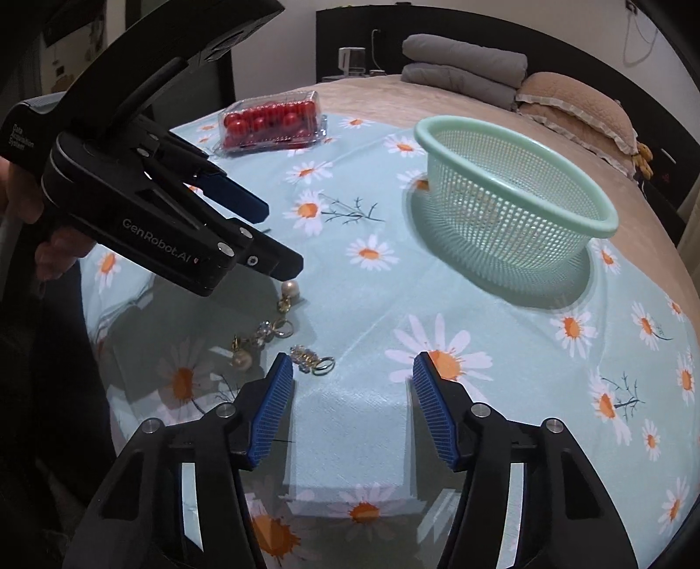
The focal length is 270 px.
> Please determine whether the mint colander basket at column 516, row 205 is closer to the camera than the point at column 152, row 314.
yes
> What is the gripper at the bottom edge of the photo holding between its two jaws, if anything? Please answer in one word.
Nothing
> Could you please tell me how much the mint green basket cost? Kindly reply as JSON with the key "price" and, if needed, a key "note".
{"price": null, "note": "Sorry, the price can't be told from the photo."}
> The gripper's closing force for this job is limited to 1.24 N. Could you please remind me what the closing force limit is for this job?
The closing force limit is 1.24 N.
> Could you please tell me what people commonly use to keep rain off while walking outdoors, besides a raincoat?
An umbrella
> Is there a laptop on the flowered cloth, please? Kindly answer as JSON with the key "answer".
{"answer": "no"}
